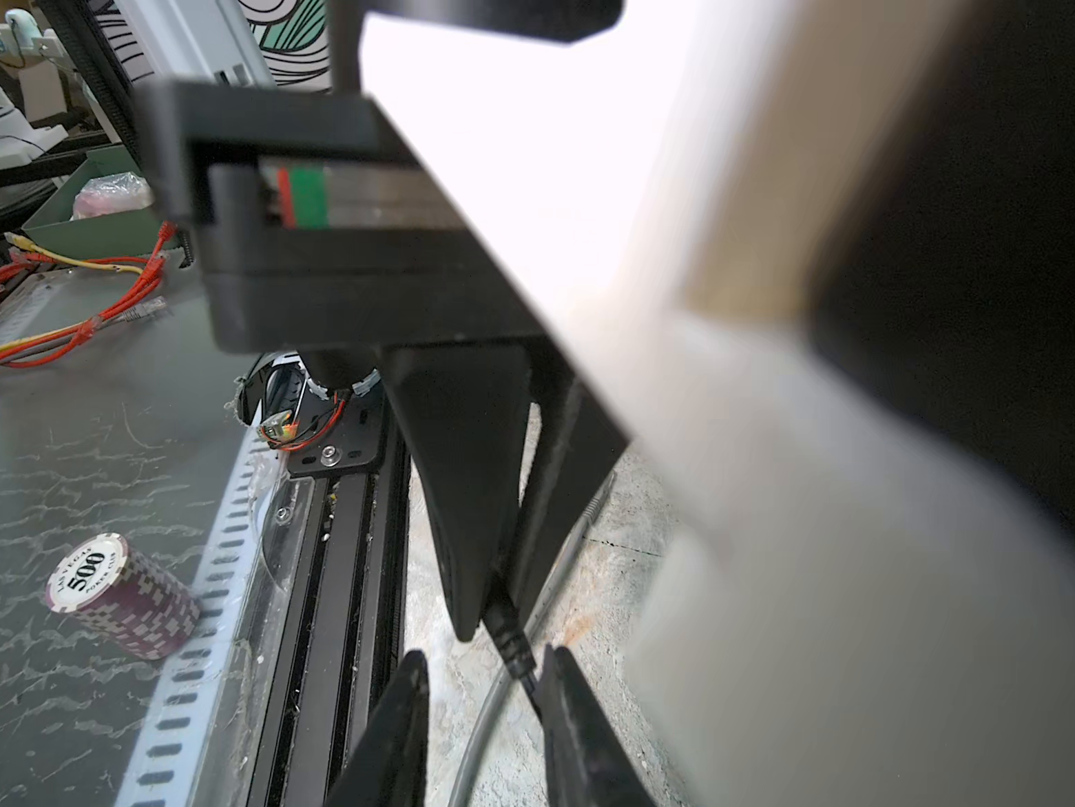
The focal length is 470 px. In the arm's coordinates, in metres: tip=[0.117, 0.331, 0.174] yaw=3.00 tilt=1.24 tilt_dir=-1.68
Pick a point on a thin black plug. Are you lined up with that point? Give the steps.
Thin black plug: pixel (512, 648)
Spot straight below the gripper: (519, 793)
Offset right in the picture ≈ 0.006 m
Offset up in the picture ≈ 0.006 m
Picture right, in the arm's axes = (cos(yaw), sin(yaw)) = (cos(3.00), sin(3.00)) = (-0.990, 0.141)
Picture up, in the arm's axes = (-sin(yaw), cos(yaw)) = (-0.141, -0.990)
Move = offset right × picture right + offset up × picture up = 0.006 × (-0.990, 0.141) + 0.006 × (-0.141, -0.990) = (-0.007, -0.005) m
New position = tip + move = (0.117, 0.331) + (-0.007, -0.005) = (0.110, 0.326) m
Distance to move = √((-0.007)² + (-0.005)²) = 0.009 m
Lined up (within 0.02 m)? 0.009 < 0.02, so yes
